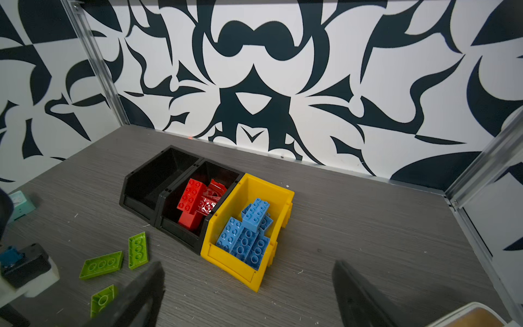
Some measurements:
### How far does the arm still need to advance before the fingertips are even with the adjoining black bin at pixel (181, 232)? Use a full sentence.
Looking down the gripper's axis, the fingertips are behind the adjoining black bin at pixel (181, 232) by 8.3in.

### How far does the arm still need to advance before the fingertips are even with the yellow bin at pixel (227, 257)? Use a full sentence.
Looking down the gripper's axis, the fingertips are behind the yellow bin at pixel (227, 257) by 6.3in.

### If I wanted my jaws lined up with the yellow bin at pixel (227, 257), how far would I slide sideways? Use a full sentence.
The TCP must translate sideways to align with the yellow bin at pixel (227, 257), by 1.5in to the left.

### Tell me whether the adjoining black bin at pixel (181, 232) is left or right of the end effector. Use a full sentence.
Horizontally, the adjoining black bin at pixel (181, 232) is offset from the gripper to the left.

